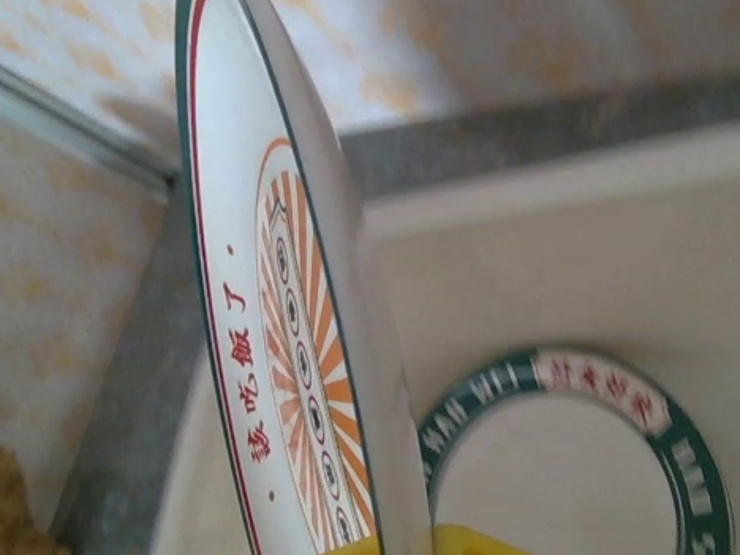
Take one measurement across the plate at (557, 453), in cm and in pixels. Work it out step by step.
True size ≈ 16.2 cm
Edges: (444, 397), (733, 548)
Size in pixels = √((733 - 444)² + (548 - 397)²) = 326 px
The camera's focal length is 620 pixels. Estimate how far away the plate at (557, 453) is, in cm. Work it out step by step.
Distance = focal length × true size / size in pixels = 620 × 16.2 / 326 = 30.8 cm
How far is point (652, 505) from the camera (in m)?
0.281
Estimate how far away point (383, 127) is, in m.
0.556
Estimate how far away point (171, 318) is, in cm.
65.9
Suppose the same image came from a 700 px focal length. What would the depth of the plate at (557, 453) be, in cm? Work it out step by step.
Distance = focal length × true size / size in pixels = 700 × 16.2 / 326 = 34.8 cm
